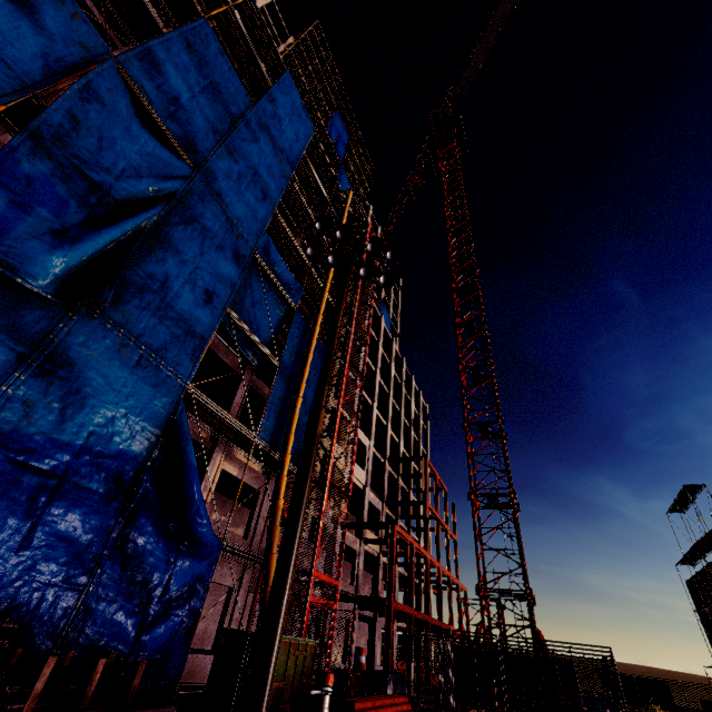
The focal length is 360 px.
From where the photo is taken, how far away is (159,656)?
978 cm

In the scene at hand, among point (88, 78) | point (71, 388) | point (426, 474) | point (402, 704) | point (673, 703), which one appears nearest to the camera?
point (71, 388)

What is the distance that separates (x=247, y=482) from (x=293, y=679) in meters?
7.86

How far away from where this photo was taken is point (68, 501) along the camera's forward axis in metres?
8.53

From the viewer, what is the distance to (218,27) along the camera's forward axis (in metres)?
20.3

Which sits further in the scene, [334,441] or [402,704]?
[334,441]

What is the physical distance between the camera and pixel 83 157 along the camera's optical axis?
10070mm

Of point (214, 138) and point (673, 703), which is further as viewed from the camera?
point (673, 703)

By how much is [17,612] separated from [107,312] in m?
7.15

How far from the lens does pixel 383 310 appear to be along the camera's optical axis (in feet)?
163

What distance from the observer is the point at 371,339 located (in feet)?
127

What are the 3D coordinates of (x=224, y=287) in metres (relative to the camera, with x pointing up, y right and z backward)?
(2.85, -5.50, -14.85)

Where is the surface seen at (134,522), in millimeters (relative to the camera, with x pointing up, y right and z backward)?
(-4573, -6103, -9789)

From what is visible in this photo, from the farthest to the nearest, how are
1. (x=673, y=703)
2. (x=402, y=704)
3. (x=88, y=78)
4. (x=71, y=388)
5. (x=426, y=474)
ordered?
(x=673, y=703), (x=426, y=474), (x=88, y=78), (x=402, y=704), (x=71, y=388)

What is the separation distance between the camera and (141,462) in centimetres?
1034

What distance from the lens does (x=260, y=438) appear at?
50.2ft

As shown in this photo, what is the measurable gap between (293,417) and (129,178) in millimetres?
11072

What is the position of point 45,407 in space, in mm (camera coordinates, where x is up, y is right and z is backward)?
(-1225, -7363, -8430)

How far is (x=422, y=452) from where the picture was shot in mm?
49406

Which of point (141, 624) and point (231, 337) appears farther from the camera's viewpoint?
point (231, 337)

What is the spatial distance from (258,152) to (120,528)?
1839 centimetres

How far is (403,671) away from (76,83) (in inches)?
1472

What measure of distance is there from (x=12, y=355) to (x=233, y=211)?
10767 millimetres
